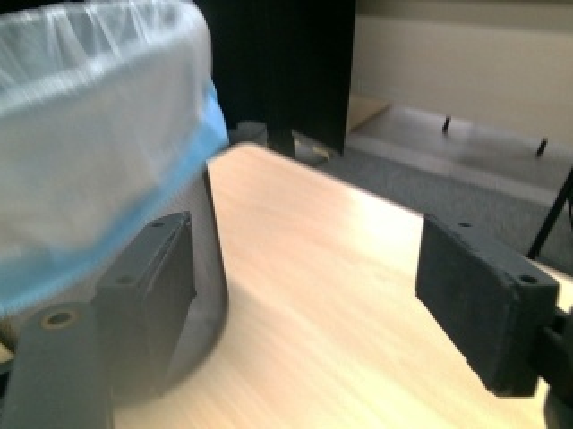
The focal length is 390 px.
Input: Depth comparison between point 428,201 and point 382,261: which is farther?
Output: point 428,201
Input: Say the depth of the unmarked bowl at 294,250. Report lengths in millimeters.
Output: can't see any unmarked bowl
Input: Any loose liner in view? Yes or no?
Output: yes
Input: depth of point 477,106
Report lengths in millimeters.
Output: 1514
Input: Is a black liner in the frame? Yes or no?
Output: no
